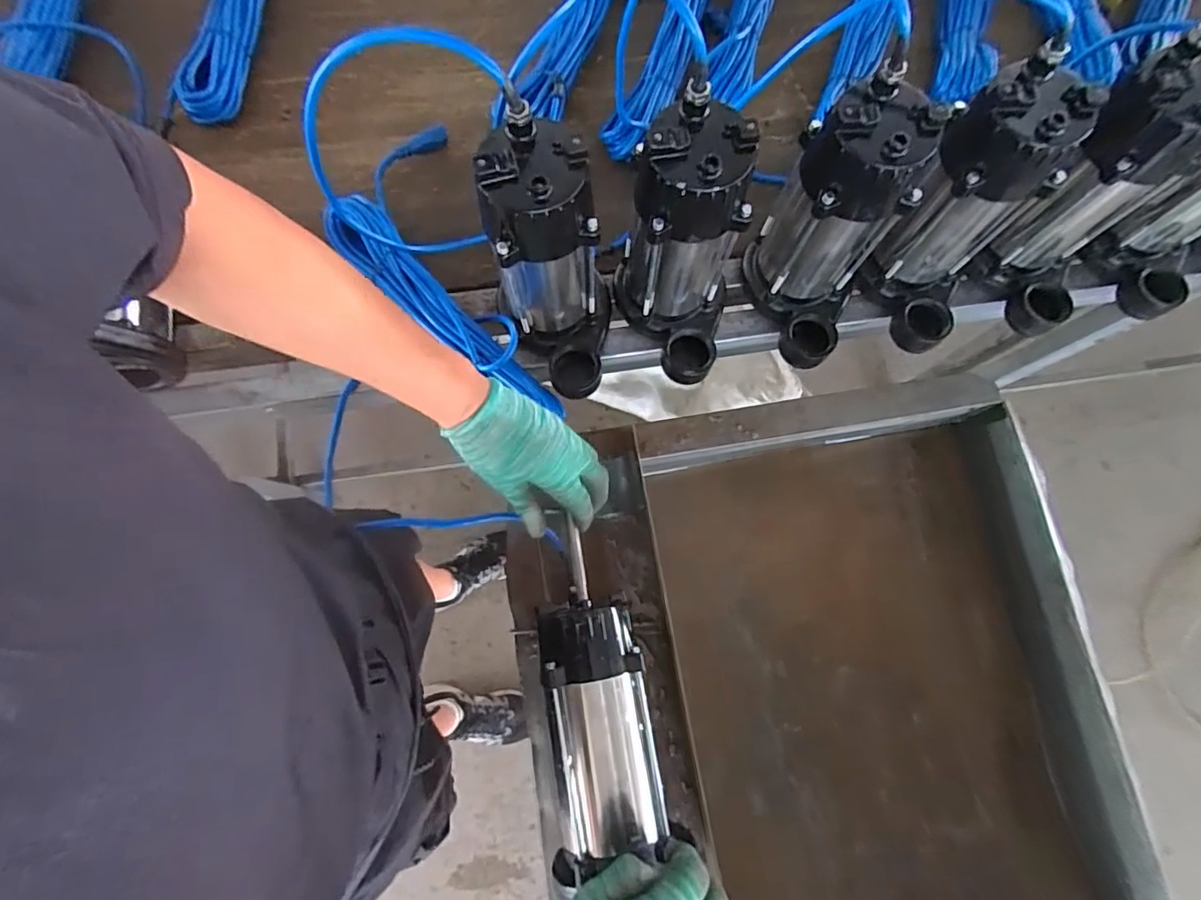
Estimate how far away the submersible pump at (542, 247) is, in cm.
52.4
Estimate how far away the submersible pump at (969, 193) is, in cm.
53.6
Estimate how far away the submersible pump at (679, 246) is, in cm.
52.4
